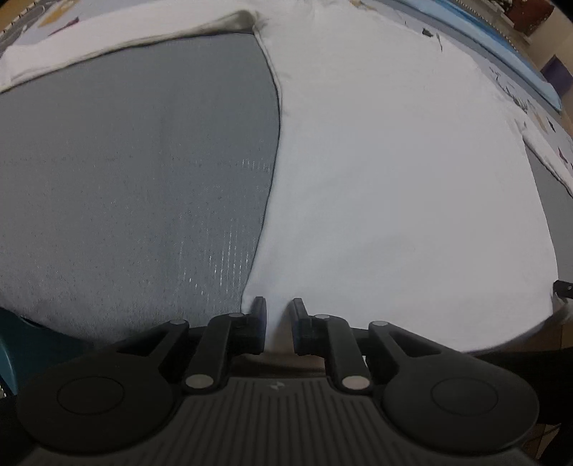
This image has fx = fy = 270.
Q1. Length of the straight line joining the white long-sleeved shirt at pixel column 394, row 172 and the surface at column 389, row 101 in centimeters? Answer in JSON.
A1. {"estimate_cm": 9.7}

Q2. Could you estimate how far the surface at column 167, row 80 is from the camera in centimeters? Answer in JSON.
A2. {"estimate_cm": 19.8}

Q3. How far is the white long-sleeved shirt at pixel column 394, row 172 from where the picture was taken in centimeters? Answer in JSON.
A3. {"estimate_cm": 20.8}

Q4. How far back from the lens is the surface at column 458, row 59 in centimeters? Answer in JSON.
A4. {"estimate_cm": 35.5}

